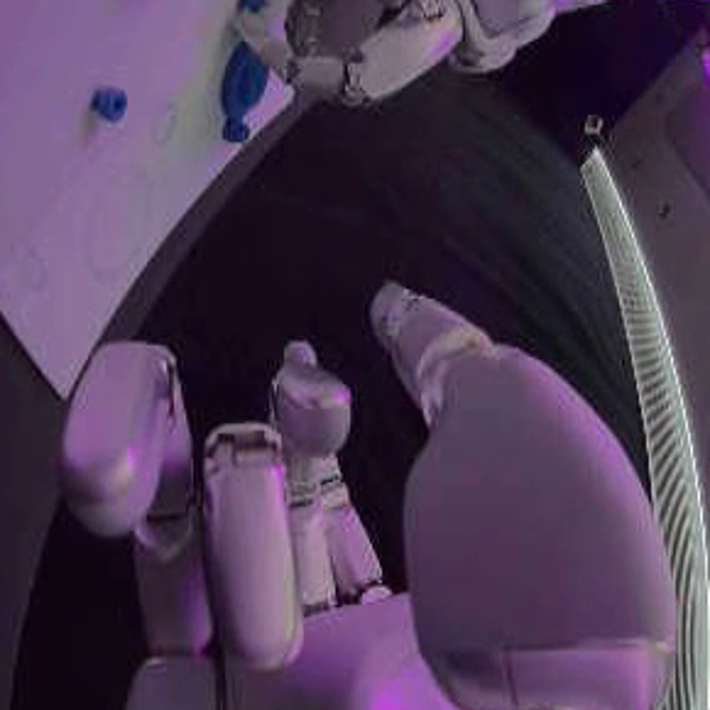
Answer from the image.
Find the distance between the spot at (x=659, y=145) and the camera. 1.55 m.
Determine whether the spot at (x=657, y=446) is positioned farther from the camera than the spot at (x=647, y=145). No.
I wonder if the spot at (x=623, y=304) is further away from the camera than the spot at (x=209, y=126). Yes.
